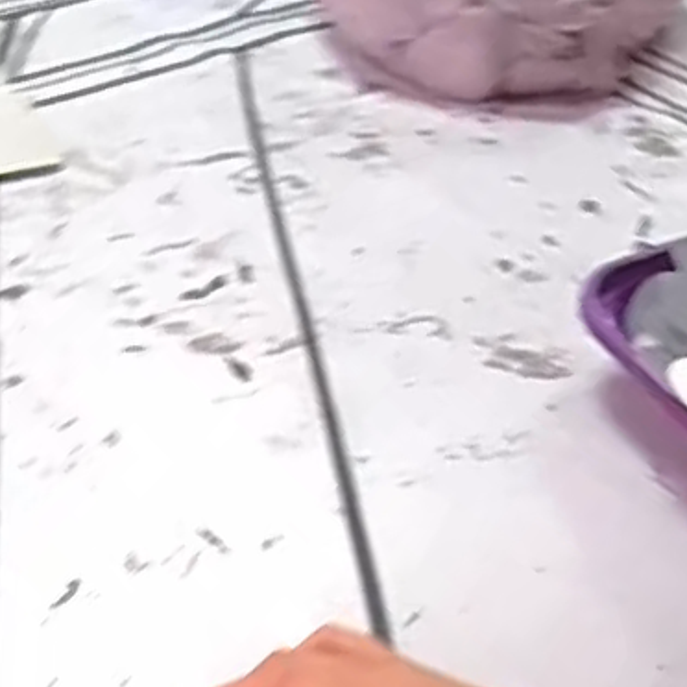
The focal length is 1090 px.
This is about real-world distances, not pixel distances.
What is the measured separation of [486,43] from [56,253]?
0.314 metres

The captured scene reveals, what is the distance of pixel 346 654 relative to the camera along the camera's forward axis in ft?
1.143

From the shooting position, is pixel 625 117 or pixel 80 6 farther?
pixel 80 6

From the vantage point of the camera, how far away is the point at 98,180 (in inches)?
24.99

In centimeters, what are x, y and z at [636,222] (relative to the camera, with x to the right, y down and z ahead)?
(17.2, -7.1, 63.3)

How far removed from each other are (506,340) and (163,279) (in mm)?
179

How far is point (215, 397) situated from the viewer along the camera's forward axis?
494mm

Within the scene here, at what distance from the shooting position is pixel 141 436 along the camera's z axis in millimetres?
475

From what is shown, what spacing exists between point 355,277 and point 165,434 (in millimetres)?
146

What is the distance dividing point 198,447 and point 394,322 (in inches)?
4.97

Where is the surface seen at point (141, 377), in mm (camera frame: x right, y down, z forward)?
(-93, 15, 502)

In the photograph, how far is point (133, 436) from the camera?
475mm

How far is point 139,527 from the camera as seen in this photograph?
43.8 centimetres

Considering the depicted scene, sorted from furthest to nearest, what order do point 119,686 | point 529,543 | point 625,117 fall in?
point 625,117, point 529,543, point 119,686

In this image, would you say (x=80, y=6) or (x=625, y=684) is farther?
(x=80, y=6)

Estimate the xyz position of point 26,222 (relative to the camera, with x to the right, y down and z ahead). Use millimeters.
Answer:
(-174, -67, 598)

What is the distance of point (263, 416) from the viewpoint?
0.489 m

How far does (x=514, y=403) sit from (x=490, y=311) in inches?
2.78

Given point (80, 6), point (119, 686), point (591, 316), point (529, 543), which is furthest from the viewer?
point (80, 6)

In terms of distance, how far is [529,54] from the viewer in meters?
0.704

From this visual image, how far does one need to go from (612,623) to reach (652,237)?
0.917ft

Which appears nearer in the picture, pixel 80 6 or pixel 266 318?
pixel 266 318

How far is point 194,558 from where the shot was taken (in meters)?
0.427
